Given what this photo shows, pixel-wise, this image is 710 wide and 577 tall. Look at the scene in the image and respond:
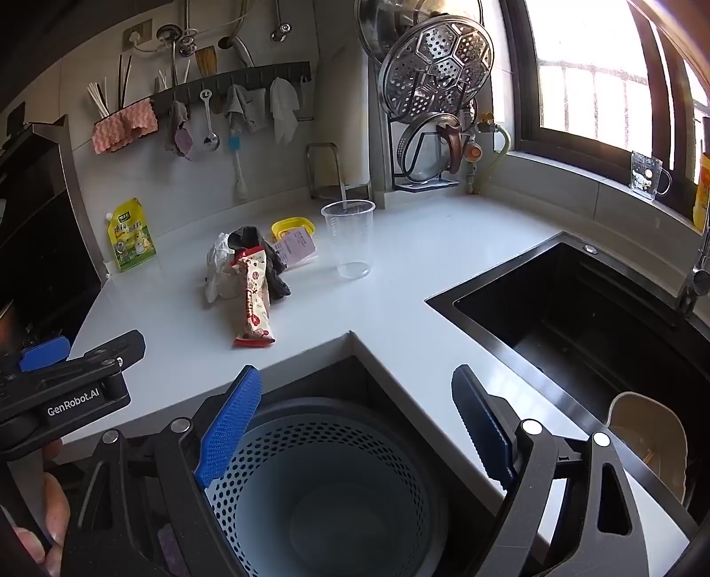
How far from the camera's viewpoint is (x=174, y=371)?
0.254 m

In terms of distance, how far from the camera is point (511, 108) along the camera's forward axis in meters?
0.556

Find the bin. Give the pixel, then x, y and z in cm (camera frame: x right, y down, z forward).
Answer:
(320, 480), at (-6.3, 30.4, 39.4)

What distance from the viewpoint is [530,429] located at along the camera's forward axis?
0.065m

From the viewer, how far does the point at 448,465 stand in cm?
19.1

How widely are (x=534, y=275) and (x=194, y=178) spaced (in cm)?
82.4

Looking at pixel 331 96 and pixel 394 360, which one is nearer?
pixel 394 360

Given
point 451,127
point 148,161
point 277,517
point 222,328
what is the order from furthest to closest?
point 148,161 > point 451,127 > point 277,517 > point 222,328

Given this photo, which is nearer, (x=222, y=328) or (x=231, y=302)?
(x=222, y=328)

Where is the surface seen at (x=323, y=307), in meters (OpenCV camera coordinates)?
(-0.040, 0.006, 0.326)

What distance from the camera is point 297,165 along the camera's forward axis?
709mm

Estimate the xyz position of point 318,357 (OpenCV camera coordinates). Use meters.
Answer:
(-0.041, 0.058, 0.285)

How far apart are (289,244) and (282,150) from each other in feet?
1.403

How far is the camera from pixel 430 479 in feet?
0.684

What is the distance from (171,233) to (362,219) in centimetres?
60.4

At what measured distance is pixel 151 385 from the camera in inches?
9.33

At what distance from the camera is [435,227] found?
1.634 ft

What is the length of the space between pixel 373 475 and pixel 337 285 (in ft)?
0.920
